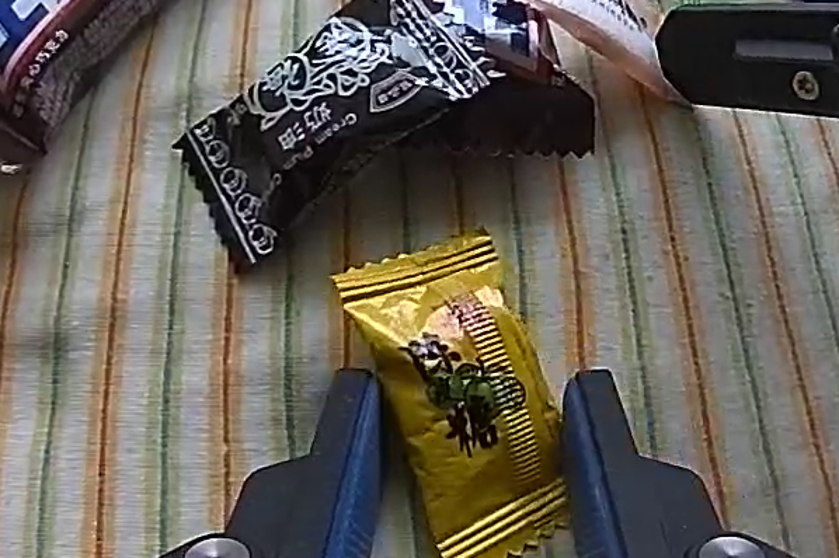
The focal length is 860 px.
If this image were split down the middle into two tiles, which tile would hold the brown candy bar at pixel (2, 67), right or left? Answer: left
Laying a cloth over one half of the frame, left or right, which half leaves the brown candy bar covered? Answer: left
